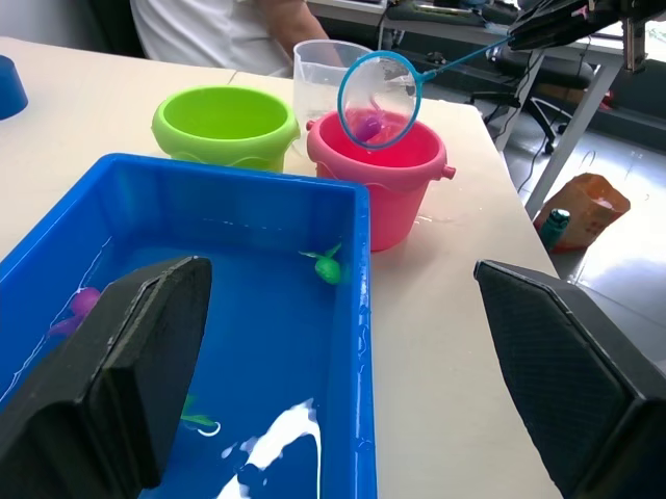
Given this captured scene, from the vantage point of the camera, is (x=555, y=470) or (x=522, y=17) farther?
(x=522, y=17)

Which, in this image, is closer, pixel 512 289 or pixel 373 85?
pixel 512 289

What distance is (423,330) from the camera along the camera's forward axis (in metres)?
0.32

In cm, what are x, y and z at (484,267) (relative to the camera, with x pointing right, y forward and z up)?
(3.7, 9.9, -0.5)

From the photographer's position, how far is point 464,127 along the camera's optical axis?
0.63 m

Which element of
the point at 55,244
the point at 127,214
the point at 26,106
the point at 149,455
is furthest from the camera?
the point at 26,106

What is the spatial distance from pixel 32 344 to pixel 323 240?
0.20m

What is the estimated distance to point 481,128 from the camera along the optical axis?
63.2cm

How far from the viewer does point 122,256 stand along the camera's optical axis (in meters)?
0.31

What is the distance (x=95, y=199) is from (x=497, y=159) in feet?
1.60

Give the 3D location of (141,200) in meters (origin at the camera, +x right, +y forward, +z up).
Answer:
(-0.144, 0.310, 0.036)

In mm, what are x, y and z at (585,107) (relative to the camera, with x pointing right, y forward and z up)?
(787, 1241, 432)

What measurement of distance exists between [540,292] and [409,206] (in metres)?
0.27

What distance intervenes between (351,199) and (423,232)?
13.8 cm

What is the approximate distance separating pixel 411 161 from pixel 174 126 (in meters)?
0.21

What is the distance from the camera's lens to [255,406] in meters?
0.24

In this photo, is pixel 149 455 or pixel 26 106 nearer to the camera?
pixel 149 455

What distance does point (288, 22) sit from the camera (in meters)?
0.85

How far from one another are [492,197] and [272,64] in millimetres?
623

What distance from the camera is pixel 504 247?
1.350 feet

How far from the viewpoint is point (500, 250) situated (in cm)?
40.8

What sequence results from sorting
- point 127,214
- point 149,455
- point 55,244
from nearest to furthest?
point 149,455 < point 55,244 < point 127,214

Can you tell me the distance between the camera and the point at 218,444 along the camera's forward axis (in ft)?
0.73
